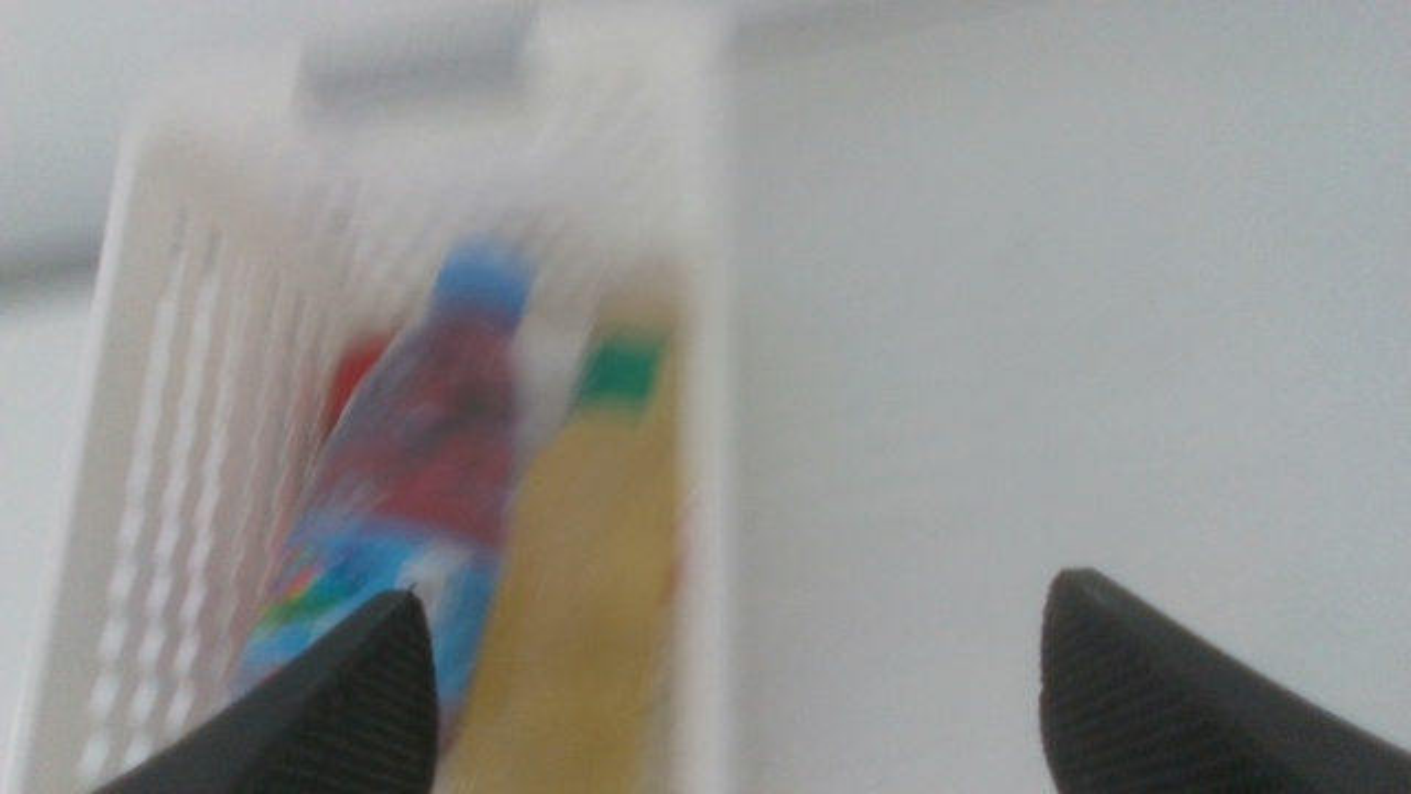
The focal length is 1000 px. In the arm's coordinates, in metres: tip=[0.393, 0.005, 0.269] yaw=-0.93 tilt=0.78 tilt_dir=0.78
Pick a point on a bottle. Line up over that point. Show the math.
Bottle: pixel (433, 492)
Where the gripper would land: (840, 747)
Offset right in the image ≈ -0.115 m
Offset up in the image ≈ 0.075 m
Image right, in the arm's axes = (cos(yaw), sin(yaw)) = (cos(-0.93), sin(-0.93)) = (0.598, -0.802)
Image up, in the arm's axes = (-sin(yaw), cos(yaw)) = (0.802, 0.598)
Move = offset right × image right + offset up × image up = -0.115 × (0.598, -0.802) + 0.075 × (0.802, 0.598) = (-0.009, 0.137) m
New position = tip + move = (0.393, 0.005) + (-0.009, 0.137) = (0.384, 0.142) m
Length of the move = √((-0.009)² + 0.137²) = 0.137 m
Lined up already (within 0.02 m)? 0.137 ≥ 0.02, so no
